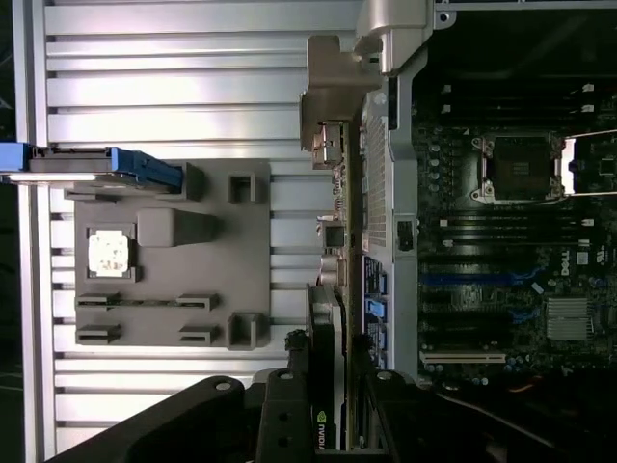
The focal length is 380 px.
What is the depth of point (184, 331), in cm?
40.1
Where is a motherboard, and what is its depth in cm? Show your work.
Pixel: (517, 156)
Opposite edges: (514, 81), (514, 373)
Apparent size = 373 - 81 = 292 px
Actual size ≈ 30.5 cm
Distance from the camera = focal length · actual size / apparent size = 380 · 30.5 / 292 = 39.7 cm
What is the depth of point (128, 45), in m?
0.419
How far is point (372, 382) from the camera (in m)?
0.107
